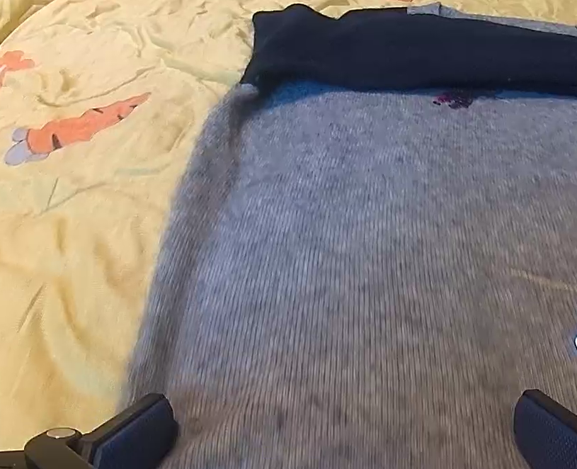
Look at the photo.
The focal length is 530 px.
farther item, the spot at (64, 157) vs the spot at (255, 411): the spot at (64, 157)
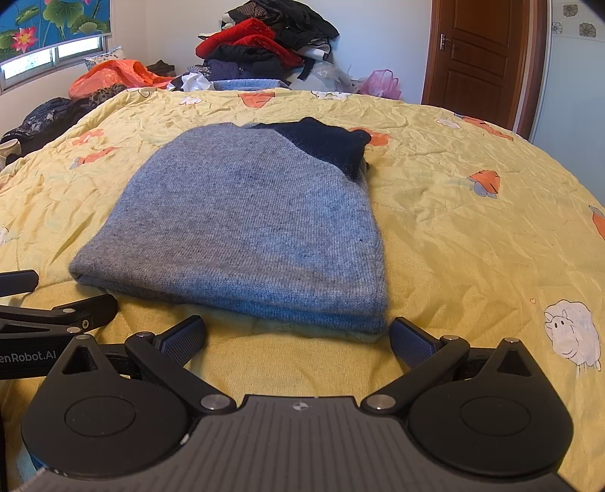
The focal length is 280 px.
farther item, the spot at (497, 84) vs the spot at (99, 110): the spot at (497, 84)
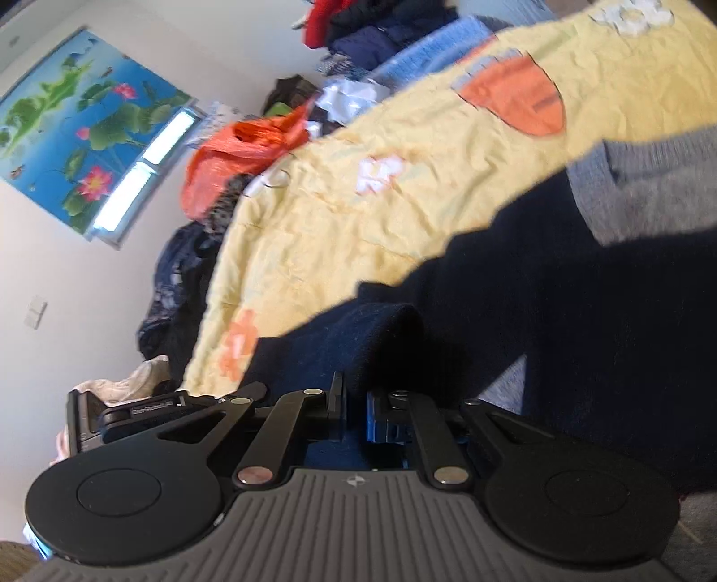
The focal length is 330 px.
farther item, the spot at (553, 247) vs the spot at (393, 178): the spot at (393, 178)
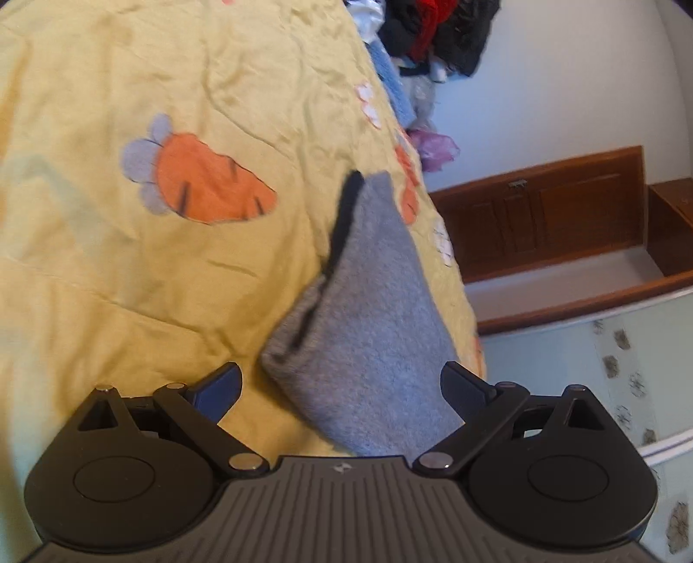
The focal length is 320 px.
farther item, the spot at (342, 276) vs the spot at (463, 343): the spot at (463, 343)
